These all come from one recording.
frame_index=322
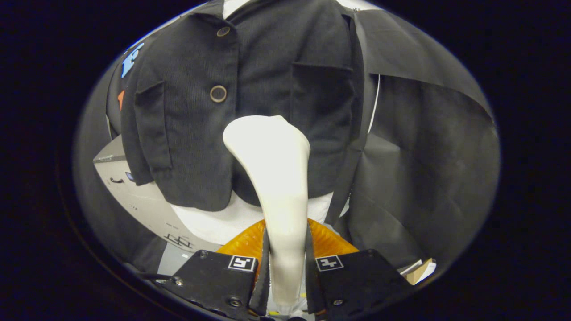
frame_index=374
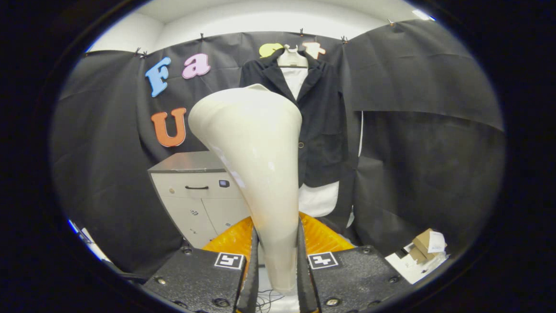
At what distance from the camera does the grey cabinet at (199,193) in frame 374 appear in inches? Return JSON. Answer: {"answer_in": 22.8}
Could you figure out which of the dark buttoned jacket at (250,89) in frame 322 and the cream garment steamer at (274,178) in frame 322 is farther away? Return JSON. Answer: {"answer": "dark buttoned jacket"}
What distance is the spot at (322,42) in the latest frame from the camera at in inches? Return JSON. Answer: {"answer_in": 35.1}
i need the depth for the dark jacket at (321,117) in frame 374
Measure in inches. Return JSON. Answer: {"answer_in": 22.1}
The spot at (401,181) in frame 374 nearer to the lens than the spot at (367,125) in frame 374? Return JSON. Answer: {"answer": true}
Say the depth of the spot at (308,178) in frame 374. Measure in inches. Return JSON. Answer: {"answer_in": 23.5}
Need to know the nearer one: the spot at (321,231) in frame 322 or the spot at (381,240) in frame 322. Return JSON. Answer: {"answer": "spot at (321,231) in frame 322"}
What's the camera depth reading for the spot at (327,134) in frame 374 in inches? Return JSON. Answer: {"answer_in": 22.6}
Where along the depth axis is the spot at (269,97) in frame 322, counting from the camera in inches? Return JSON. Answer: {"answer_in": 6.3}
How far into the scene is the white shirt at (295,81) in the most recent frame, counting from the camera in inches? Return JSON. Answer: {"answer_in": 21.1}
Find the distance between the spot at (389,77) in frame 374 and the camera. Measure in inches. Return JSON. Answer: {"answer_in": 24.2}
